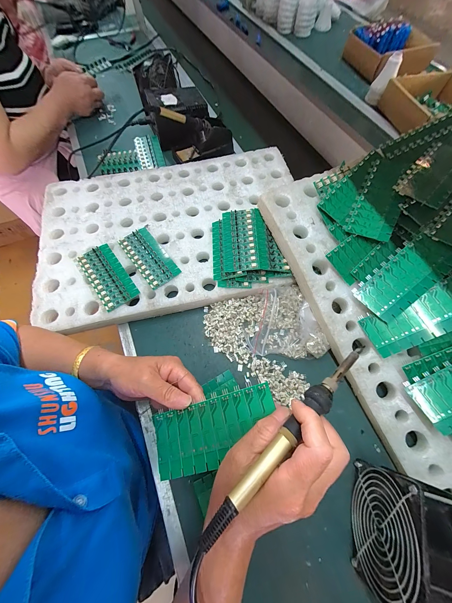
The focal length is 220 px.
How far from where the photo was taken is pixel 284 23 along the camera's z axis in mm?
896

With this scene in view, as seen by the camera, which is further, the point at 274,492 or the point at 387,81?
the point at 387,81

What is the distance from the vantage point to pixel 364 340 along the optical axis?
34.6 centimetres

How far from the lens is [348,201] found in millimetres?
373

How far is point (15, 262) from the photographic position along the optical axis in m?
1.41

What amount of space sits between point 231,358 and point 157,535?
12.51 inches

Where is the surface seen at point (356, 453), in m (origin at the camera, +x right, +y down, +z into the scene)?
(0.191, 0.224, 0.325)

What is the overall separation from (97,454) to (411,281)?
17.92 inches

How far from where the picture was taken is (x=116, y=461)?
254 mm

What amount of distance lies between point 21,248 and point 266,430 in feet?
6.17

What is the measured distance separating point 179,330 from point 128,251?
184 millimetres

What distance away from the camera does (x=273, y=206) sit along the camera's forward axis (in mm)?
396

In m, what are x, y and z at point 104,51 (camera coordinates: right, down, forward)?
(-0.519, -1.068, 0.946)

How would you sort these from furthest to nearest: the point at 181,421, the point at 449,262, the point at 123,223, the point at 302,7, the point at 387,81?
the point at 302,7 > the point at 387,81 > the point at 123,223 > the point at 449,262 > the point at 181,421

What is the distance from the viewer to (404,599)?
0.20m

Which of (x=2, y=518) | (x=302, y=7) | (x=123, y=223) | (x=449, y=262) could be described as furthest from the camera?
(x=302, y=7)

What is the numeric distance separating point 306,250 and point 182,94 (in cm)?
58.7

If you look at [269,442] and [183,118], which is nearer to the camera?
[269,442]

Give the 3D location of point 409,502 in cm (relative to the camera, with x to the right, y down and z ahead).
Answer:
(18.7, 20.5, 22.6)

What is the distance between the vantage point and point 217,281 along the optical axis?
41.0 centimetres

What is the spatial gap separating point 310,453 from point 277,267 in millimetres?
295

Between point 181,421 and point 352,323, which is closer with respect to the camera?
point 181,421

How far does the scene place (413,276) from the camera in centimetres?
31.9
